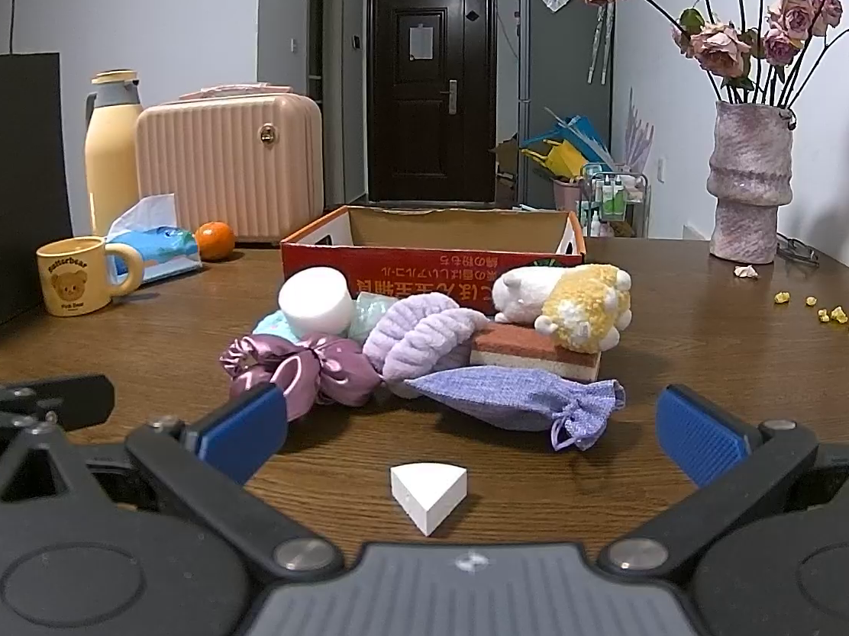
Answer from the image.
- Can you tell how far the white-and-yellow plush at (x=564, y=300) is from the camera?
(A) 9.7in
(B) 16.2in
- B
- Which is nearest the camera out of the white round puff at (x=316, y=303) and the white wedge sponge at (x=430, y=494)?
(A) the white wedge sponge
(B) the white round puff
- A
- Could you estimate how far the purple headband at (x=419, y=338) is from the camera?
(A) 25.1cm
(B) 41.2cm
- B
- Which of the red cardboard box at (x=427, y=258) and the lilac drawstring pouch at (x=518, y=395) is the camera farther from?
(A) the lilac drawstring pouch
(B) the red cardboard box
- B
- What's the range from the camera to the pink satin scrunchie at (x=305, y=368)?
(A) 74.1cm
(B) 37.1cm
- B
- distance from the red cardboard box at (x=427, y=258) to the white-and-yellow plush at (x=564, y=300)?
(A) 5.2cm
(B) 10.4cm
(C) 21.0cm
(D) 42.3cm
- C
